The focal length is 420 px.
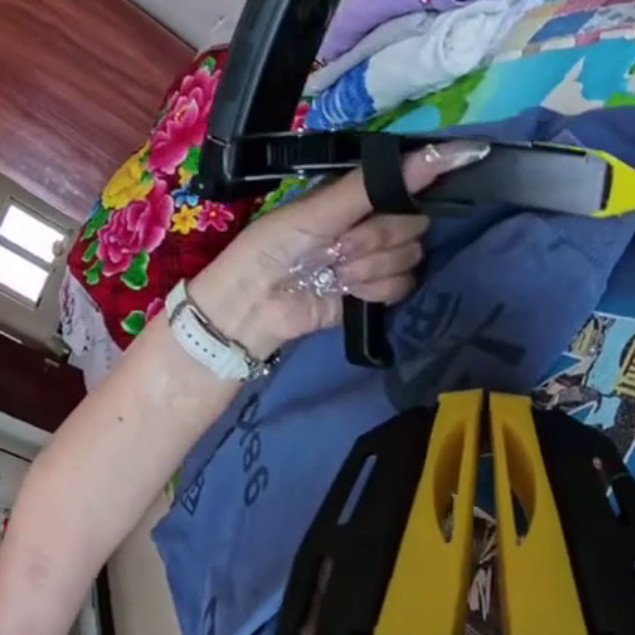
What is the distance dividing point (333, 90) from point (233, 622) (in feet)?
2.27

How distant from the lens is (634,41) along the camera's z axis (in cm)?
27.7

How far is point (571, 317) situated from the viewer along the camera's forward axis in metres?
0.16

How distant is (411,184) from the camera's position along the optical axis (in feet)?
0.56

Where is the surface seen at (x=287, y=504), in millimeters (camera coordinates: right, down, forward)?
(-27, 126, 281)

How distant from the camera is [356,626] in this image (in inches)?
2.20

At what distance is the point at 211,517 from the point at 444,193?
1.144 ft

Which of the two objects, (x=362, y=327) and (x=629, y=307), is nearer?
(x=629, y=307)

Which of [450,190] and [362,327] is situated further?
[362,327]

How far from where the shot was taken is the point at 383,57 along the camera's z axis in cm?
52.3

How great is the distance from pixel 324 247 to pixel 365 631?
0.17 m

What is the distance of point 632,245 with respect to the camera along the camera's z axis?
160mm

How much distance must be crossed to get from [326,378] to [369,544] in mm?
243

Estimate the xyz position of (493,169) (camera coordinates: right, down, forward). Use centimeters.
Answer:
(6.9, -6.5, 16.3)

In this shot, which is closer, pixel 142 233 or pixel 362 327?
pixel 362 327

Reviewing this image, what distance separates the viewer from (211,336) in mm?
225

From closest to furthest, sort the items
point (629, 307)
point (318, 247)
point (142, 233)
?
point (629, 307) → point (318, 247) → point (142, 233)

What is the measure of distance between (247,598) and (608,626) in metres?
0.28

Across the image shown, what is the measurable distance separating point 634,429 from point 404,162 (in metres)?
0.14

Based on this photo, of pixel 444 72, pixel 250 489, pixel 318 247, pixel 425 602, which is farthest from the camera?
pixel 444 72

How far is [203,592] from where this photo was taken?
0.32m

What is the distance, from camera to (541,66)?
14.28 inches

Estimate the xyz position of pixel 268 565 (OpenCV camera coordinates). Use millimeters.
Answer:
(-45, 164, 264)
